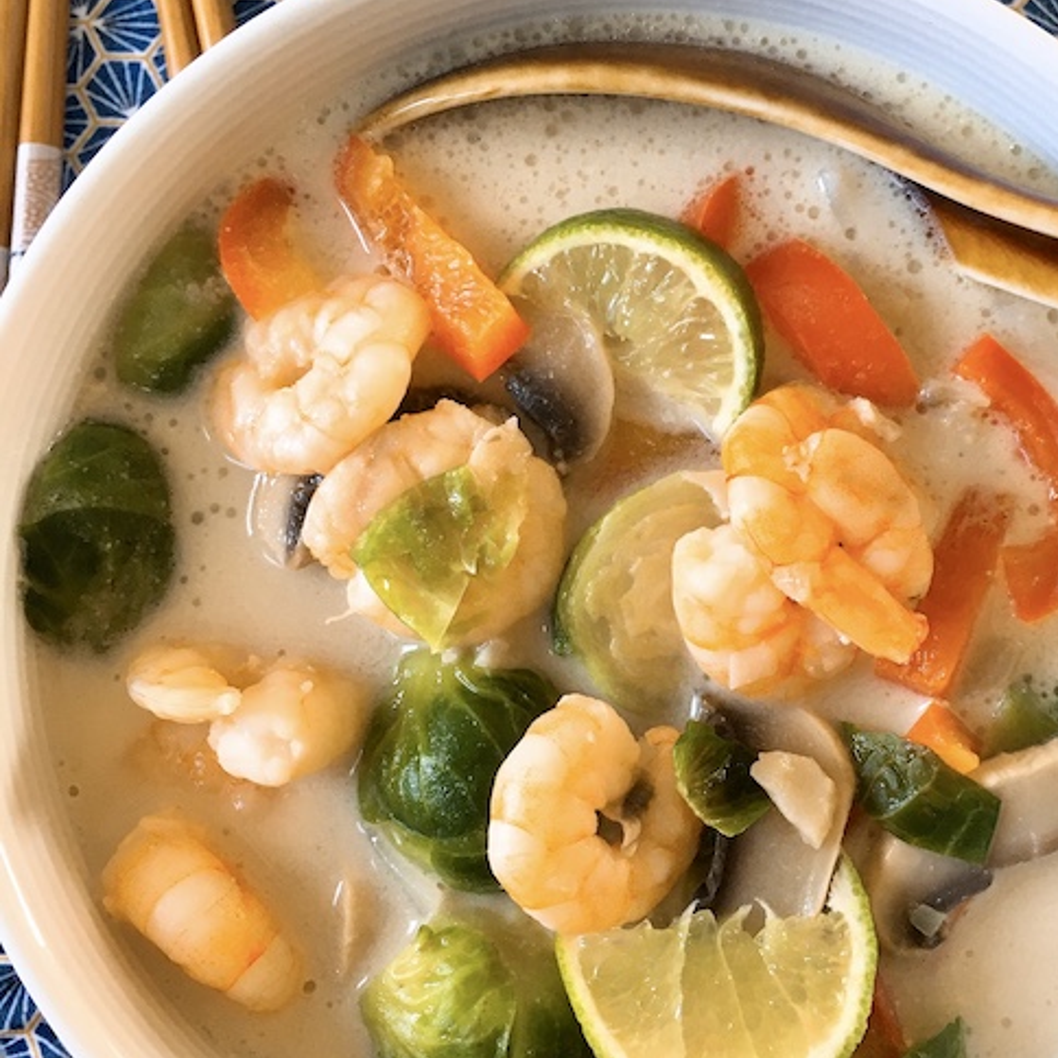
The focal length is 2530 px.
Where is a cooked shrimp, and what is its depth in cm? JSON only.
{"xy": [831, 514], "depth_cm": 36.2}
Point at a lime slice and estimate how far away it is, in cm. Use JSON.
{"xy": [726, 1004], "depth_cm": 37.7}
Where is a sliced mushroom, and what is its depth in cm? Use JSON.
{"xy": [1024, 825], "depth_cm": 38.1}
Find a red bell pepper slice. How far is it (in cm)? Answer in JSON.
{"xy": [1056, 471], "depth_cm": 38.6}
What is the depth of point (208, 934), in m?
0.38
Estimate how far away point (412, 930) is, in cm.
39.0
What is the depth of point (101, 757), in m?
0.39
